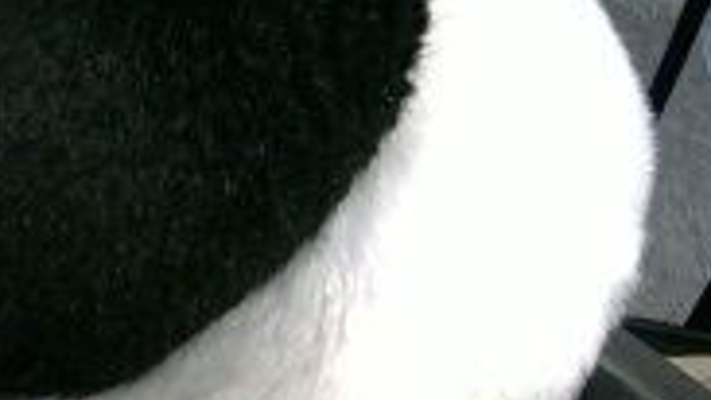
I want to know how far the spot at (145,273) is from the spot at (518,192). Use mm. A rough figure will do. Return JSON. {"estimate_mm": 35}
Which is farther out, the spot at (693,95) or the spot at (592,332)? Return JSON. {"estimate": "spot at (693,95)"}
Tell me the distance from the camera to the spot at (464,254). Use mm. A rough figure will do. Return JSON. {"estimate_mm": 78}
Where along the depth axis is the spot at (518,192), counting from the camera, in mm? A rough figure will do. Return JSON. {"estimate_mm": 81}
